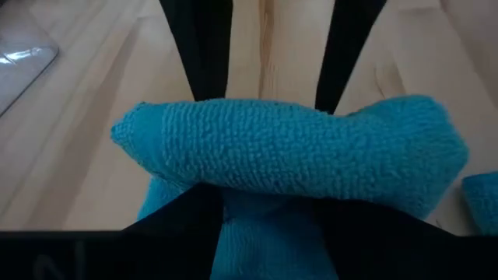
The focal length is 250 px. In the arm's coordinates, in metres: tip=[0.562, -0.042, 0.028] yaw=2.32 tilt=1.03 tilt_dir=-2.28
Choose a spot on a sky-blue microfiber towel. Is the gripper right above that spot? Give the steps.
Sky-blue microfiber towel: at (479, 185)
Where the gripper would land: (274, 186)
Error right in the image: about 0.084 m
Error up in the image: about -0.003 m
Image right, in the arm's axes = (cos(yaw), sin(yaw)) = (cos(2.32), sin(2.32)) = (-0.681, 0.732)
Image up, in the arm's axes = (-sin(yaw), cos(yaw)) = (-0.732, -0.681)
Move = error right * image right + error up * image up = 0.084 * (-0.681, 0.732) + (-0.003) * (-0.732, -0.681) = (-0.055, 0.064) m
Goal = tip + move = (0.562, -0.042) + (-0.055, 0.064) = (0.507, 0.022) m
Distance to move = sqrt((-0.055)^2 + 0.064^2) = 0.084 m
Lined up (within 0.02 m)? 0.084 >= 0.02, so no
